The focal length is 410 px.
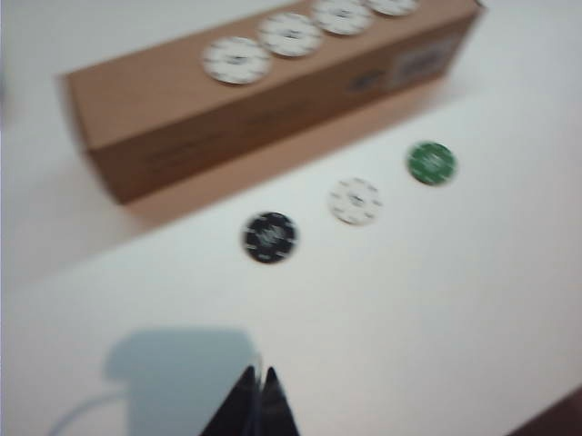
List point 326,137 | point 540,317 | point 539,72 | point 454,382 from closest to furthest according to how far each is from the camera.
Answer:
point 454,382 < point 540,317 < point 326,137 < point 539,72

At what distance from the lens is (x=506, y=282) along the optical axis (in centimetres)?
29.3

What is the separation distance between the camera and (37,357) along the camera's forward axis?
0.25 metres

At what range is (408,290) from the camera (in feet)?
0.94

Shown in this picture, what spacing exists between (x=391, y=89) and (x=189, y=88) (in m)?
0.17

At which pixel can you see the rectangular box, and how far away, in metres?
[273, 101], 0.276 metres

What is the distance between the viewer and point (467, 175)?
0.33 metres

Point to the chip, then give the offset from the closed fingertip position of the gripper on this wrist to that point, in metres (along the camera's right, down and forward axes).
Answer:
(431, 163), offset (0.114, -0.082, 0.232)

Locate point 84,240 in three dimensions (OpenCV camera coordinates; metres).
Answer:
(-0.147, 0.014, 0.283)

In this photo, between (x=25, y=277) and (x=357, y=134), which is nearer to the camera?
(x=25, y=277)

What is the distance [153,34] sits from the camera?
14.11 inches

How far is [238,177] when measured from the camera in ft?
1.02

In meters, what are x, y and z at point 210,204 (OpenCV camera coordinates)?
(-0.064, -0.010, 0.300)

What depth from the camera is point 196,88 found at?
0.26 meters

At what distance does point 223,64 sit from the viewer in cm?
26.5

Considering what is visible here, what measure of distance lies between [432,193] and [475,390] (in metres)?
0.14

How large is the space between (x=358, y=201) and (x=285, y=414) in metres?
0.24

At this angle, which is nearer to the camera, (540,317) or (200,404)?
(200,404)

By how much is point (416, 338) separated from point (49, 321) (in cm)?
23.5
